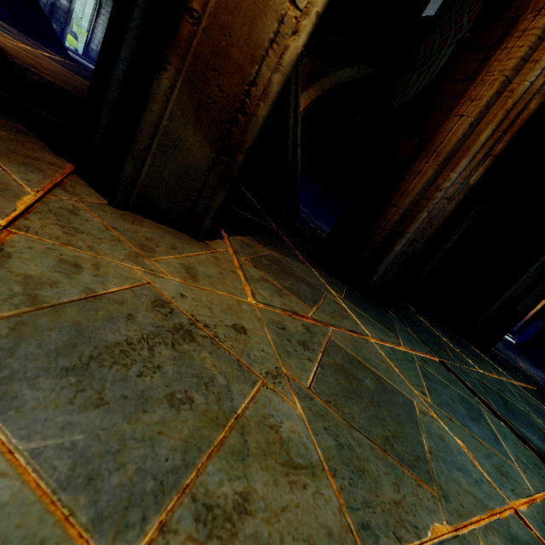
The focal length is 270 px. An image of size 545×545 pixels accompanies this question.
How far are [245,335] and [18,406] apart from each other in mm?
773

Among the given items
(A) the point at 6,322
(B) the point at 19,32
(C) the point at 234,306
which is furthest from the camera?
(B) the point at 19,32

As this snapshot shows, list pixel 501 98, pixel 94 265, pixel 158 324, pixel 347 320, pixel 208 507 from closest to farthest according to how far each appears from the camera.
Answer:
pixel 208 507 → pixel 158 324 → pixel 94 265 → pixel 347 320 → pixel 501 98

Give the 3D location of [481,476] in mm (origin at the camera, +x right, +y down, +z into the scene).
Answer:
(1022, 997, 1332)

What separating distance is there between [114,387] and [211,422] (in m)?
0.28

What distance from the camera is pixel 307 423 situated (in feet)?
3.28

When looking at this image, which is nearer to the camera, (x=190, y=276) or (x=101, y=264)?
(x=101, y=264)

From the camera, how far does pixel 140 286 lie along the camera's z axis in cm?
112

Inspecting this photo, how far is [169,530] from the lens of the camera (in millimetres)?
531

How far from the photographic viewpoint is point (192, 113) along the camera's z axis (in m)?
1.54

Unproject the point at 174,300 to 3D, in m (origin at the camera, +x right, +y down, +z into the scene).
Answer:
(-0.42, 0.12, 1.16)

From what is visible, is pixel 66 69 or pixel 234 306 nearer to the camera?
pixel 234 306

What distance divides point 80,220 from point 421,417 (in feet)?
6.74

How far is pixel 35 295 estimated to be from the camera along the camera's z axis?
2.67 ft

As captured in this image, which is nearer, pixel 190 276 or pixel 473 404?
pixel 190 276

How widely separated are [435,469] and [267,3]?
236 cm

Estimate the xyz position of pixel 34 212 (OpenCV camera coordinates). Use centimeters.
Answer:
(-103, -26, 118)

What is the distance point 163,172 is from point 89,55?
17731 mm

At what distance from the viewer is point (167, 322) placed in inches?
40.3

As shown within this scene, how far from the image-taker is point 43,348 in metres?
0.69

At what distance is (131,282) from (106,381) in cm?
49

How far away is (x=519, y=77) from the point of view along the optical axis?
2574 mm

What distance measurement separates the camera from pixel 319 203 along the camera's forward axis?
1373cm
